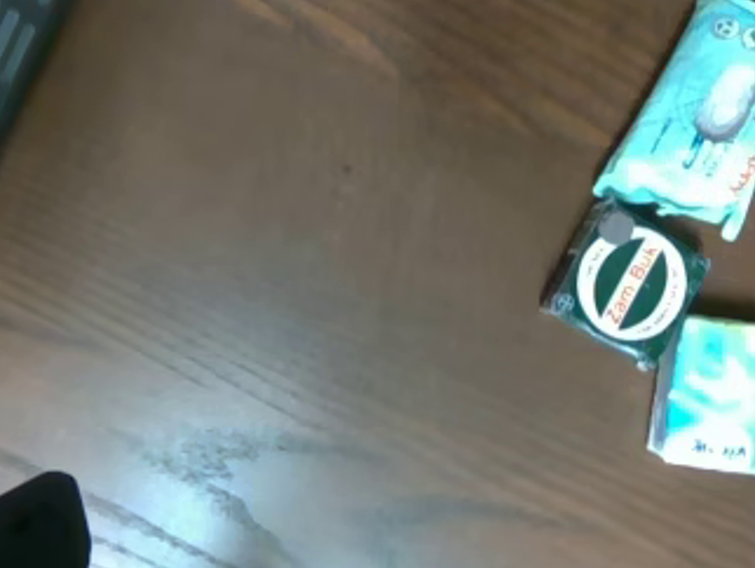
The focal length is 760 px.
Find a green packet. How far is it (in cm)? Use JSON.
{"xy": [624, 282], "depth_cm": 37.7}
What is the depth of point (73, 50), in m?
0.37
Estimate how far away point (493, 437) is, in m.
0.39
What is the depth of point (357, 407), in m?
0.39
